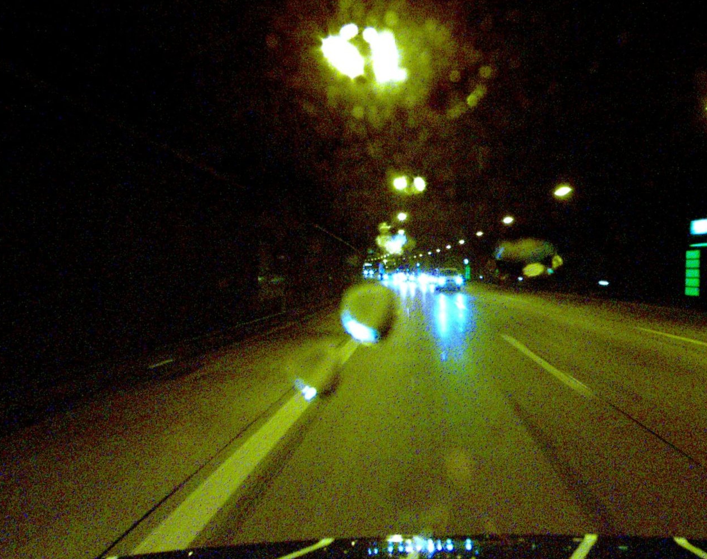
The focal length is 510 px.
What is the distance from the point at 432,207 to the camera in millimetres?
26286

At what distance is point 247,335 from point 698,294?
16.5 metres

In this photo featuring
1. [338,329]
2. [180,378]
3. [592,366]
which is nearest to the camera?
[592,366]

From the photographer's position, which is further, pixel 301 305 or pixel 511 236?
pixel 511 236

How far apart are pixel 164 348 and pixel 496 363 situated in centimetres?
681

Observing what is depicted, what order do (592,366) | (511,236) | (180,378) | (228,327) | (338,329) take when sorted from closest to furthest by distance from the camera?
(592,366)
(180,378)
(228,327)
(338,329)
(511,236)

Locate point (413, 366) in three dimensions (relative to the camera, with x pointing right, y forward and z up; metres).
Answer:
(1.11, 9.16, -1.56)

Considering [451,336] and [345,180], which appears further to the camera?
[345,180]

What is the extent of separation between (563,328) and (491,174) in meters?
5.85

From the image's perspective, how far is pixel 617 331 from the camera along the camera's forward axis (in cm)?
1292

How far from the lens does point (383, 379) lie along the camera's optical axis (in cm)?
828

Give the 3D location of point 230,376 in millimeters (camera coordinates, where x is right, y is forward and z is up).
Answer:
(-2100, 9305, -1690)

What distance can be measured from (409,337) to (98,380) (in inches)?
281

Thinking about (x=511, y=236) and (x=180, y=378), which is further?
(x=511, y=236)

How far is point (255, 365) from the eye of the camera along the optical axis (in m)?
10.3

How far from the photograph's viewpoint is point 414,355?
10.6 meters

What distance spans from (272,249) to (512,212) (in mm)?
14369

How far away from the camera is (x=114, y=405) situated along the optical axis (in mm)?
7539

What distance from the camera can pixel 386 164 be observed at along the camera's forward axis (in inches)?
628

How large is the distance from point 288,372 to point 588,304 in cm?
1821

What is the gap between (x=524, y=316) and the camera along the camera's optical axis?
18.4 m

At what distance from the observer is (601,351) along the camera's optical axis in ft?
32.6

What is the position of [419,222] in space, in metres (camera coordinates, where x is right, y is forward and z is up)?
(4.54, 34.39, 3.92)
